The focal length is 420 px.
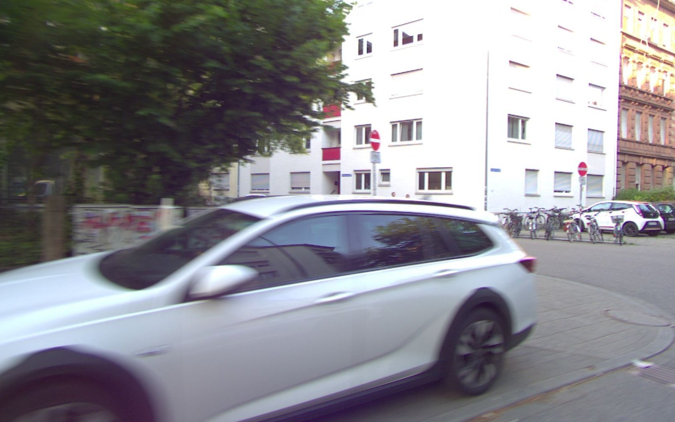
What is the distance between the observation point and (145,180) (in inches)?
258

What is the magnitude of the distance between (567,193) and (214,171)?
24247 mm

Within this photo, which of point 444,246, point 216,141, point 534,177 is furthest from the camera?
point 534,177

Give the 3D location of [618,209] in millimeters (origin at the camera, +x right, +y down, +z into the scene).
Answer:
(11995, -69, 18285)

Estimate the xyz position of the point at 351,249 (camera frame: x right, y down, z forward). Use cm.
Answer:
(10, 25, 289)

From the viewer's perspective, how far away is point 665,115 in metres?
32.9

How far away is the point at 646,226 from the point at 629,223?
1.47 metres

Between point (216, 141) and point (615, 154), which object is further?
point (615, 154)

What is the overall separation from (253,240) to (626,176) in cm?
3413

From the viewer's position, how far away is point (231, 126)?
24.2 ft

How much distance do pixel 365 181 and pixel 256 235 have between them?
89.9 feet

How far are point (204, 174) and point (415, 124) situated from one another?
61.4 ft

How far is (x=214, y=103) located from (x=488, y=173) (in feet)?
54.8

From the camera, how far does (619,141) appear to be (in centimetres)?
2912

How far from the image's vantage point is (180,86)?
292 inches

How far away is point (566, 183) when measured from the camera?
85.4 feet

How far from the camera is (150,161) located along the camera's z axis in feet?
22.5

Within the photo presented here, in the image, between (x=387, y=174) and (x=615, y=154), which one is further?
(x=615, y=154)

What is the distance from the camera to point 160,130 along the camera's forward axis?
6698 mm

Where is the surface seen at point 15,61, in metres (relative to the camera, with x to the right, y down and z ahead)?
(-4.81, -2.15, 6.05)

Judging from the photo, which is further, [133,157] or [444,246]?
[133,157]

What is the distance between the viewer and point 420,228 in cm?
329

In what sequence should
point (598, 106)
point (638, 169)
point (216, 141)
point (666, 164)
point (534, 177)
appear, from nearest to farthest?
point (216, 141), point (534, 177), point (598, 106), point (638, 169), point (666, 164)
